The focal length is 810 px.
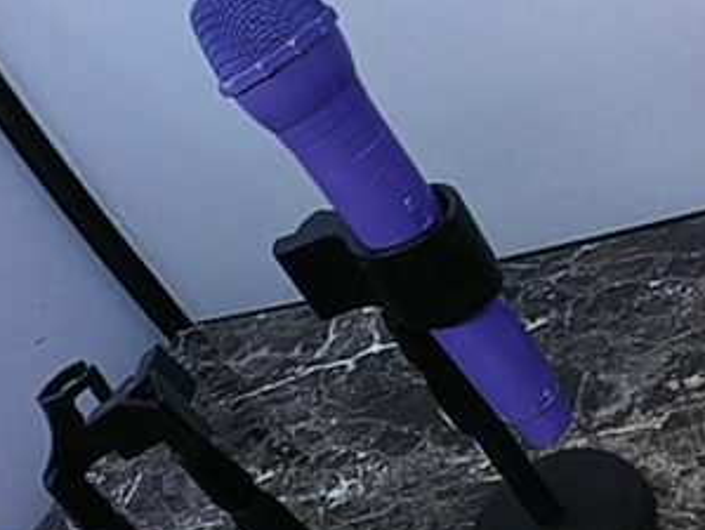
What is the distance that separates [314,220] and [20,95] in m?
0.684

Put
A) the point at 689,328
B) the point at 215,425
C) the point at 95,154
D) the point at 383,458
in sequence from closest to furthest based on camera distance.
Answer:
1. the point at 689,328
2. the point at 383,458
3. the point at 215,425
4. the point at 95,154

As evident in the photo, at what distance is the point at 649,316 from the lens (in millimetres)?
535

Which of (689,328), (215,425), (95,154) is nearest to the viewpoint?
(689,328)

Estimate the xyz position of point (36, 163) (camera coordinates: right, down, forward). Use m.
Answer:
(-0.381, -0.116, 0.918)

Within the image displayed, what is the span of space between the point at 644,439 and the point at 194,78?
0.529m

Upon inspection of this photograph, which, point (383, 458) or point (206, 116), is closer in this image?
point (383, 458)

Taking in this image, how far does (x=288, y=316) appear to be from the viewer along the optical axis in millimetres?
852

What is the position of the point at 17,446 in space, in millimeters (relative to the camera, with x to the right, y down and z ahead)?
(-377, 209, 848)

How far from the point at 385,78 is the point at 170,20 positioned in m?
0.219

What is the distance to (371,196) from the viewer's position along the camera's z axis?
0.936ft

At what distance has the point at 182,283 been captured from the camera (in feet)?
3.233

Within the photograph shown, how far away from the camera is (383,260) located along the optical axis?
0.959 ft

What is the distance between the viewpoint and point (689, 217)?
620 millimetres

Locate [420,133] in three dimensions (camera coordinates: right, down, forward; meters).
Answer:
(0.059, -0.113, 0.687)

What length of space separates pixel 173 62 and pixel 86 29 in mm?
113

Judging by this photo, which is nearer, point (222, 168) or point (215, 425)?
point (215, 425)

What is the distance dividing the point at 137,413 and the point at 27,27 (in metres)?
0.650

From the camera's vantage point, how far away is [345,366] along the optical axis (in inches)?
27.95

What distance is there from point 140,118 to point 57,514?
1.391 feet

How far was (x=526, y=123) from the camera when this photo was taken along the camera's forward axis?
63.6 centimetres

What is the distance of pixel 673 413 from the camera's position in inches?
17.95

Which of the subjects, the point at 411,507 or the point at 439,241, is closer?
the point at 439,241
